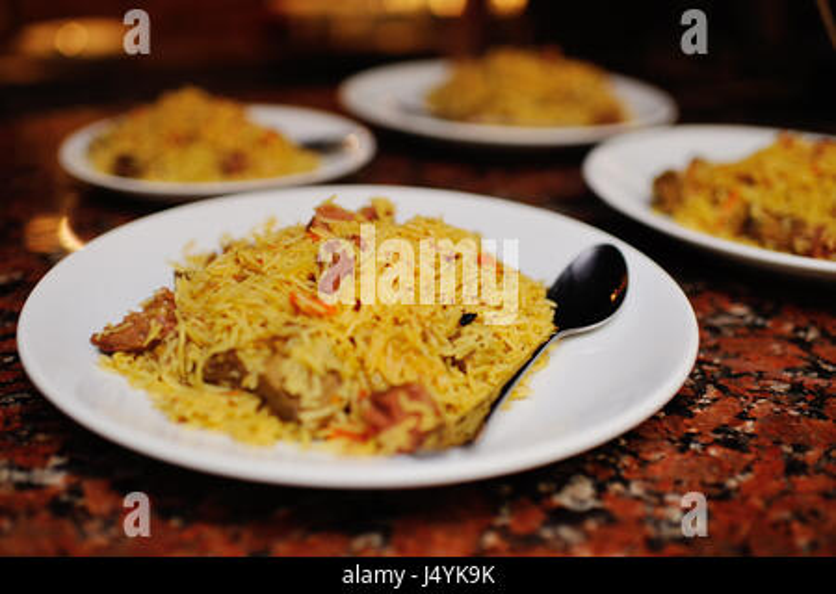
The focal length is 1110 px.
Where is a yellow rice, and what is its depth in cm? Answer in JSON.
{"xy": [333, 340], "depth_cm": 40.1}
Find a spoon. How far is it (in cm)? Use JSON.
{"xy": [578, 303], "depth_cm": 45.7}
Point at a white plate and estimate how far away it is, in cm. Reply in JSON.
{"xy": [513, 437], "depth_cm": 37.8}
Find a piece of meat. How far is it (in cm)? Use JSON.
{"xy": [140, 325], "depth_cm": 41.4}
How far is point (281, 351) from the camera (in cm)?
39.5
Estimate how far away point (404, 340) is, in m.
0.406
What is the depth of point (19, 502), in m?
0.366
